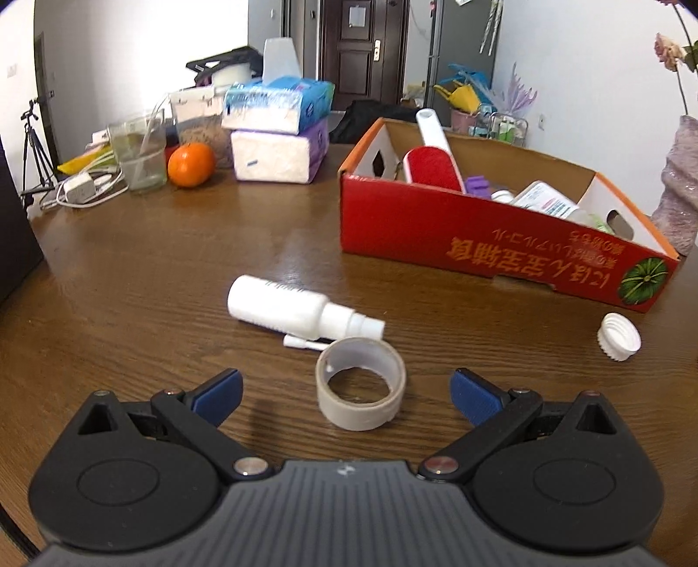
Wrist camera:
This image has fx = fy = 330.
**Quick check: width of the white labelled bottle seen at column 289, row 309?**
about 2.7 centimeters

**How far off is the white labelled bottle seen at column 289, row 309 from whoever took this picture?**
about 18.5 centimeters

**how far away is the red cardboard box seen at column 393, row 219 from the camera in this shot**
about 23.7 centimeters

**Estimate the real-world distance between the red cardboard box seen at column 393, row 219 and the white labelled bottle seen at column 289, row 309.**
about 10.6 centimeters

